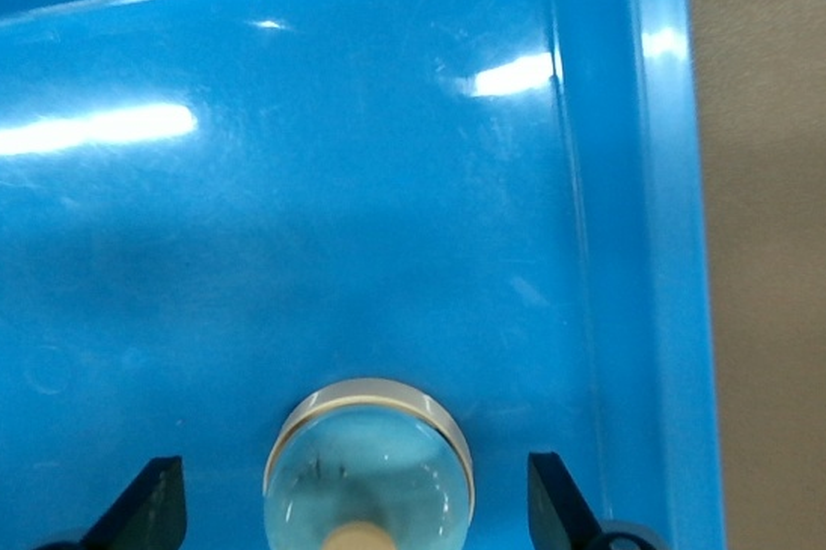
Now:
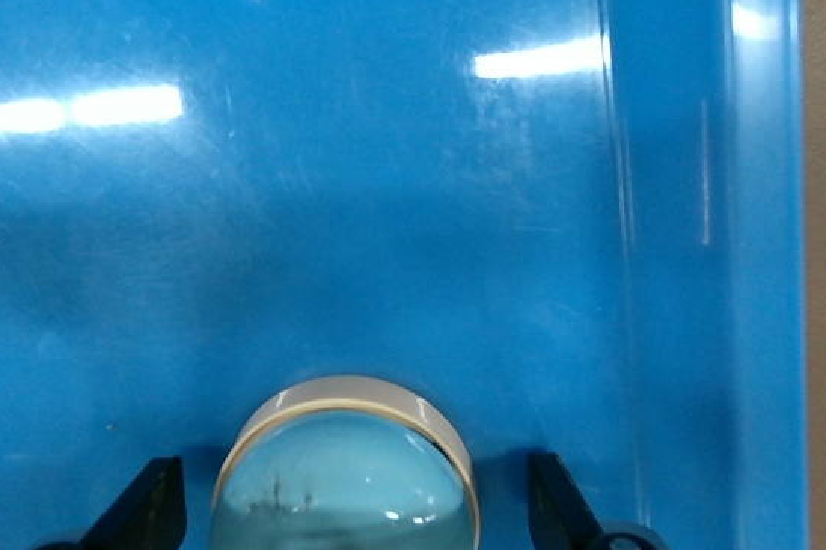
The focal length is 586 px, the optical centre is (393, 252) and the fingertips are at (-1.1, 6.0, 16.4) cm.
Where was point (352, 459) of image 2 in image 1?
[374, 442]
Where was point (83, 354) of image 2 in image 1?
[155, 361]
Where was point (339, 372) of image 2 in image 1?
[361, 375]
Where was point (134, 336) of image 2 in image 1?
[193, 344]
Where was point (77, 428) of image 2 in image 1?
[154, 424]
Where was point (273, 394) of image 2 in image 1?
[309, 392]
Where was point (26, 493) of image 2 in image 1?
[115, 478]
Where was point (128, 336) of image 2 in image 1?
[188, 344]
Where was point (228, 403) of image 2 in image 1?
[273, 400]
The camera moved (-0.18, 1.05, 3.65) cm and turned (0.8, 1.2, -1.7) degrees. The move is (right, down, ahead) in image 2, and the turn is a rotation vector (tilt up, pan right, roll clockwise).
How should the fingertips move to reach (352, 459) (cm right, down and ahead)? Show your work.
Same point in image 1: (374, 442)
Lens distortion: small, but the parallax is too slight for a reliable depth
Depth by eye ~ 12.0 cm
Right of the camera = (x - centre x) * depth / focal length = (352 - 393) * 12.0 / 586 = -0.8 cm
Down from the camera = (y - centre y) * depth / focal length = (459 - 252) * 12.0 / 586 = 4.2 cm
Offset = (right, down, depth) - fingertips = (-0.8, 4.2, 12.0) - (-1.1, 6.0, 16.4) = (0.3, -1.8, -4.4) cm
If I closed now, would that point be between the fingertips? no
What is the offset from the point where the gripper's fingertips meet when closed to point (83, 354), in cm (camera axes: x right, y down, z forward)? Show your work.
Same point in image 1: (155, 361)
Lens distortion: small
Without the rotation = (155, 361) rotated by (-0.8, -1.2, 1.7) degrees = (137, 363)
Parallax in x = 137 - 83 = 54 px
Pixels from centre = 137 - 393 = -256 px
Depth = (focal length * move right - pixels from centre * move ahead) / parallax = (586 * (-0.18) - (-256) * 3.65) / 54 = (-105.48 - (-934.4)) / 54 = 828.92 / 54 = 15.4 cm
Right of the camera = (x - centre x) * depth / focal length = (83 - 393) * 15.4 / 586 = -8.1 cm
Down from the camera = (y - centre y) * depth / focal length = (354 - 252) * 15.4 / 586 = 2.7 cm
Offset = (right, down, depth) - fingertips = (-8.1, 2.7, 15.4) - (-1.1, 6.0, 16.4) = (-7.0, -3.3, -1.0) cm
If I closed now, would that point be between the fingertips? no
